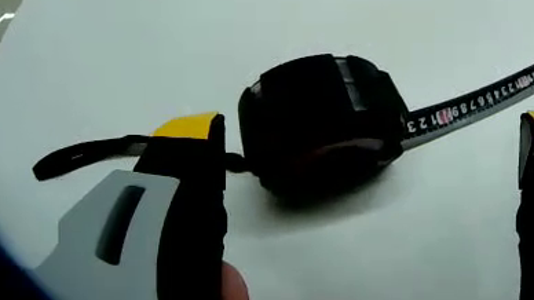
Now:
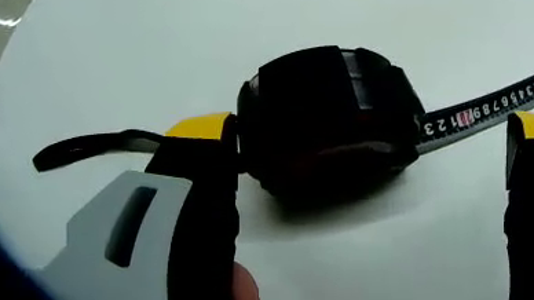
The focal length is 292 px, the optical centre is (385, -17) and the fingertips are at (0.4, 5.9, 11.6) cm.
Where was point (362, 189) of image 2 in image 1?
[351, 183]
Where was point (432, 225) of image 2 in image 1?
[418, 215]
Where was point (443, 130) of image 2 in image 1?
[424, 127]
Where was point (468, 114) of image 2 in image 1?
[447, 113]
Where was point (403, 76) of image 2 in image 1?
[390, 79]
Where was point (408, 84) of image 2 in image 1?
[393, 87]
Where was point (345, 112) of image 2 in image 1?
[339, 113]
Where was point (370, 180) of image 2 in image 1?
[359, 176]
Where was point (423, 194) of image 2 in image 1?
[408, 188]
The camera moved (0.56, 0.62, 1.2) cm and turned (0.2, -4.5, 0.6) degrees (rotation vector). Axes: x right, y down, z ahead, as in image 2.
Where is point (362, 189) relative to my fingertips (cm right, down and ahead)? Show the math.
Same point in image 1: (351, 183)
Lens distortion: too large to triangulate
Estimated depth ~ 13.6 cm
Right of the camera ~ -1.3 cm
Down from the camera ~ 11.8 cm
From the fingertips = (right, down, depth) - fingertips = (-1.3, 11.8, 13.6) - (0.4, 5.9, 11.6) = (-1.7, 5.9, 2.0) cm
Between the fingers? no
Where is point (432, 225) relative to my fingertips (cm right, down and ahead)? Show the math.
Same point in image 1: (418, 215)
Lens distortion: too large to triangulate
Estimated depth ~ 12.2 cm
Right of the camera ~ 2.7 cm
Down from the camera ~ 13.8 cm
From the fingertips = (right, down, depth) - fingertips = (2.7, 13.8, 12.2) - (0.4, 5.9, 11.6) = (2.3, 7.9, 0.6) cm
Between the fingers? no
